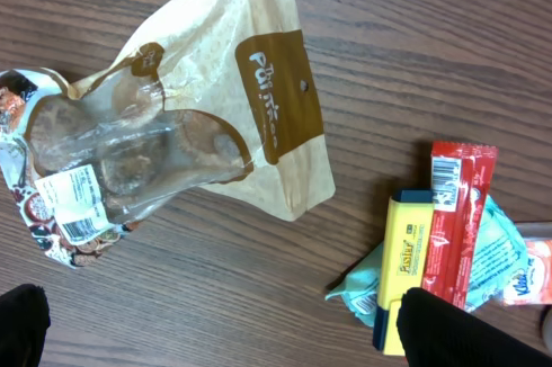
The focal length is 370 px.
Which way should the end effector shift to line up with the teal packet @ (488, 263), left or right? right
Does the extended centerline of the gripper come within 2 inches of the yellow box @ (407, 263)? no
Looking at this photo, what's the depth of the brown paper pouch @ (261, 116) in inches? 8.0
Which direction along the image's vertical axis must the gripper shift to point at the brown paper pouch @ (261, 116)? up
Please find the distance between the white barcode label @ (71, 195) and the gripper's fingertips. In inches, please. 6.3
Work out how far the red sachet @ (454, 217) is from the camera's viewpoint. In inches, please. 8.7
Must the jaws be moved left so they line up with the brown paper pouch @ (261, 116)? no
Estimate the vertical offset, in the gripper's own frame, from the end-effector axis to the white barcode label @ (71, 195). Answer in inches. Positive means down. 1.4
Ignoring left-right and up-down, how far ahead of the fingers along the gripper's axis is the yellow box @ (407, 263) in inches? 4.4
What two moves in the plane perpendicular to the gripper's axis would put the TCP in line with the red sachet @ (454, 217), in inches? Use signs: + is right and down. 5.5, 1.8
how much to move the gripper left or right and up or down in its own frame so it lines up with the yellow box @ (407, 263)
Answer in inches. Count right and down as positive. 4.4, 3.0
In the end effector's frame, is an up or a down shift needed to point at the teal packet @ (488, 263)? down
